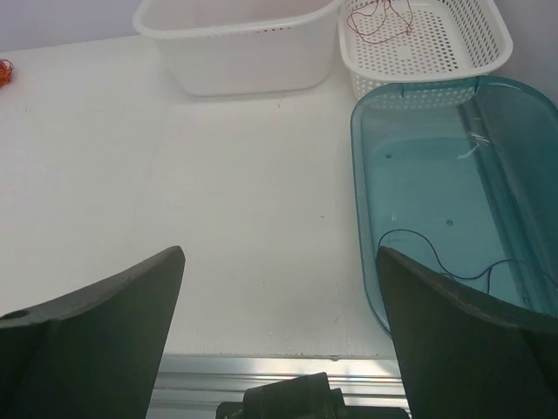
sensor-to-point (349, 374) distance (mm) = 384
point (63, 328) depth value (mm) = 65
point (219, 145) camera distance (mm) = 596
